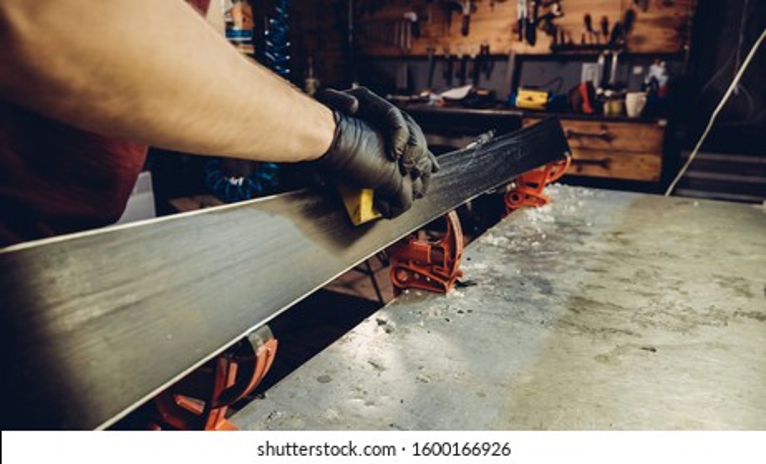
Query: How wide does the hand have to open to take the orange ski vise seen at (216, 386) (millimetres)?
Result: 78 millimetres
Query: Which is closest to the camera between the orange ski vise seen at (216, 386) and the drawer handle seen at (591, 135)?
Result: the orange ski vise
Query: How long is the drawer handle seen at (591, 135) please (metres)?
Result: 0.165 metres
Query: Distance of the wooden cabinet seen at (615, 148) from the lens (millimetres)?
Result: 2132 millimetres
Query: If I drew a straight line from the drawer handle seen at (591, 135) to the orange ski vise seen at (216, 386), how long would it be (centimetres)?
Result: 176.6 centimetres
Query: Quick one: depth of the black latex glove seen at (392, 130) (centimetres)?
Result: 75.8 centimetres
